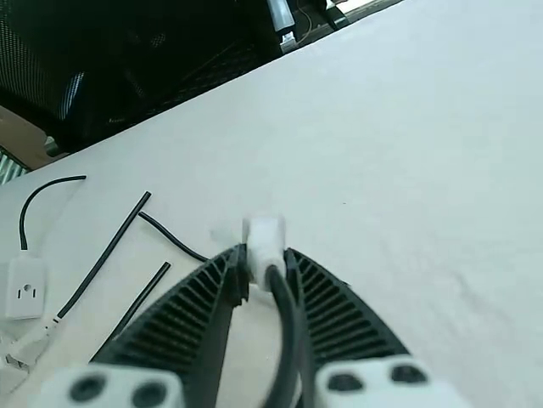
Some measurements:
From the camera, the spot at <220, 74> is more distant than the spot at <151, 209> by 301 mm.
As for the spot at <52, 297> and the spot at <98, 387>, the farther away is the spot at <52, 297>.
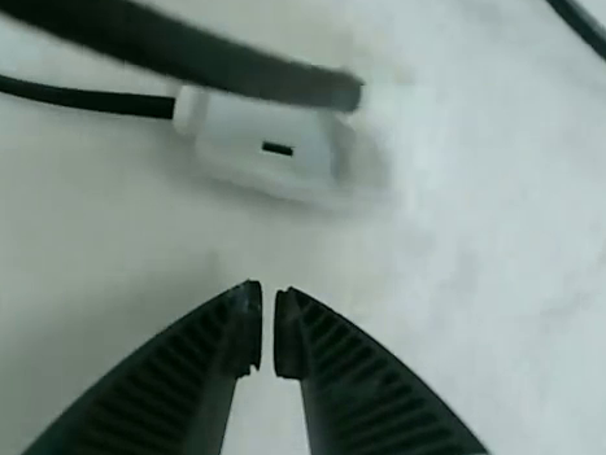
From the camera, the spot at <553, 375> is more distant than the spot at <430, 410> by 44 mm.
